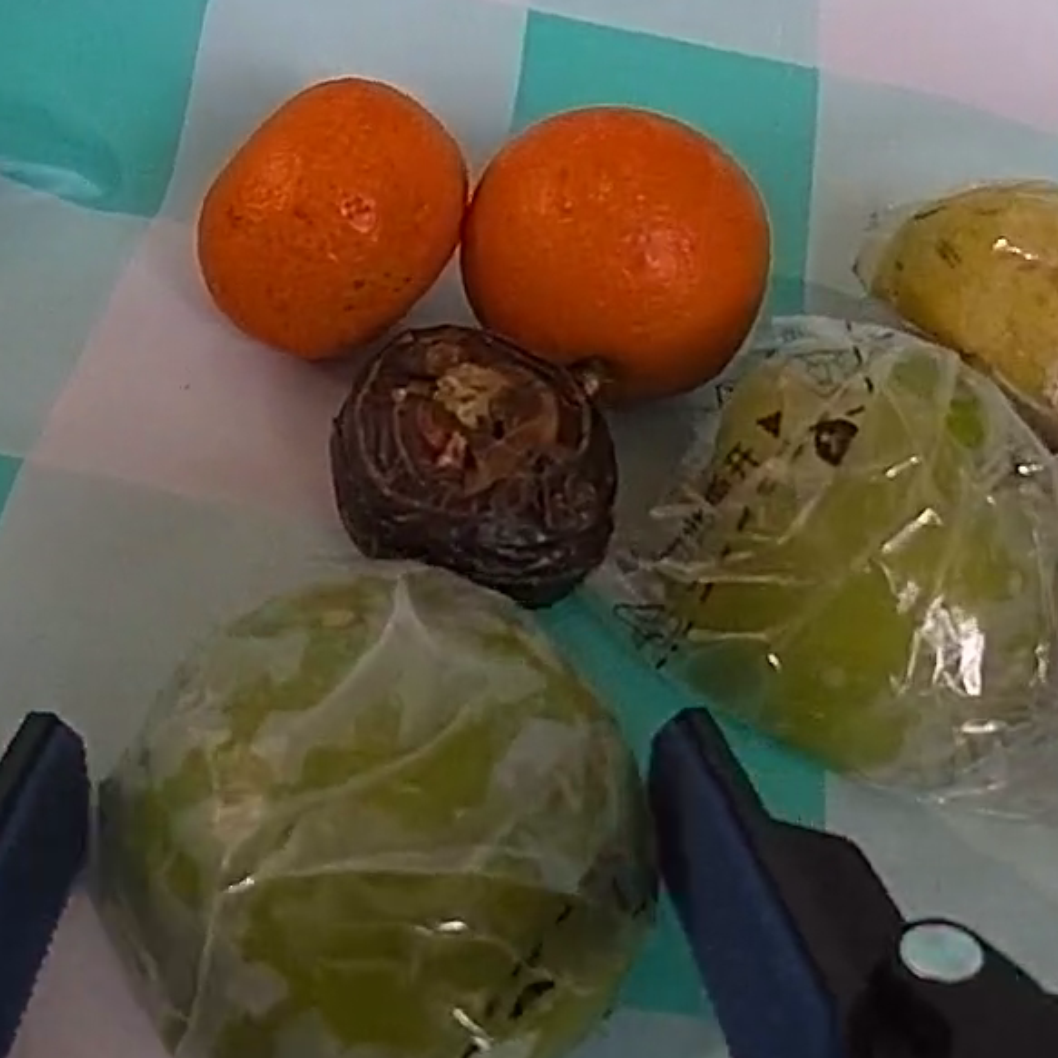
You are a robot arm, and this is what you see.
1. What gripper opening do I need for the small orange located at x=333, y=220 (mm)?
40
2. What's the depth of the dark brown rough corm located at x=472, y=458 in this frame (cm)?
13.5
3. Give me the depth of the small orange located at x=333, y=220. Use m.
0.145
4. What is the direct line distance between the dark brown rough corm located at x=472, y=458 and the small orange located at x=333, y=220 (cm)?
3.7
